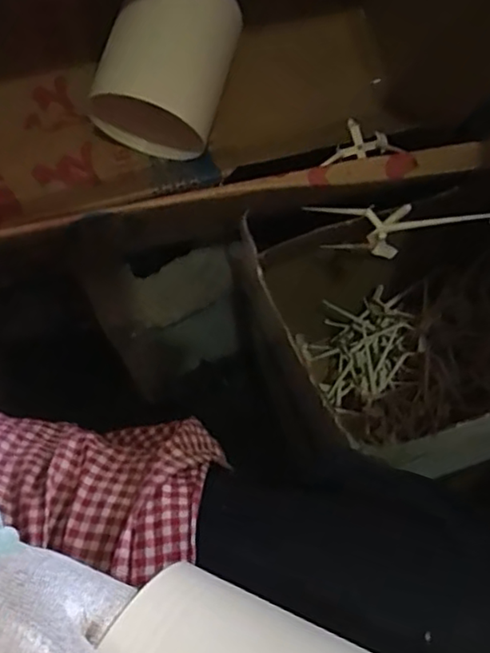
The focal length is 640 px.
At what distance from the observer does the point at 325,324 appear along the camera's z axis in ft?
2.798

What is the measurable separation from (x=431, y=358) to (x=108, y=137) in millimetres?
481

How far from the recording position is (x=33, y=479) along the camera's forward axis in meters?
0.379

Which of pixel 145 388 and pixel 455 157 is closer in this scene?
pixel 455 157

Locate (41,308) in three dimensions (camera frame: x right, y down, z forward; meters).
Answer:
(-0.288, -0.026, 0.915)

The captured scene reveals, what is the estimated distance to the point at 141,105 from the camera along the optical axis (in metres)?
0.676

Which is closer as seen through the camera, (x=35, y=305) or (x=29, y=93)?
(x=29, y=93)

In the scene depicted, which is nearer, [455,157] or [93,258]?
[455,157]

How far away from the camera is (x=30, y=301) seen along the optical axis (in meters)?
0.912

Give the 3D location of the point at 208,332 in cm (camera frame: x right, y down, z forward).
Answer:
(-4.7, 0.7, 83.2)

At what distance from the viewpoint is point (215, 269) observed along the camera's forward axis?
741 mm

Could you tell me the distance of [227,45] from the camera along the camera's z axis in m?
0.755

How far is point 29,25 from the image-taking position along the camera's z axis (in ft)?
2.687

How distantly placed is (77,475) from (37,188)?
50.3 centimetres

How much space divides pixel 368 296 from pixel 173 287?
25.4 centimetres

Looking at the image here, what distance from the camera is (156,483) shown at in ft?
1.164

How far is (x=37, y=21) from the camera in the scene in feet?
2.686

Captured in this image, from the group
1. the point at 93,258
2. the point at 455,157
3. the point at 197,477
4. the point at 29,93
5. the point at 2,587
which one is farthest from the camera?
the point at 29,93

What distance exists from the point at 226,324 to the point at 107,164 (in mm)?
248

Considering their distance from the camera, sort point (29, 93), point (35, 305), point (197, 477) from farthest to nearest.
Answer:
point (35, 305) → point (29, 93) → point (197, 477)

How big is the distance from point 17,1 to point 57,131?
0.174 meters

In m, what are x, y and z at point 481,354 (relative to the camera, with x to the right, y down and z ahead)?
(0.303, 0.036, 0.813)

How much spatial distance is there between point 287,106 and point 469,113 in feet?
0.722
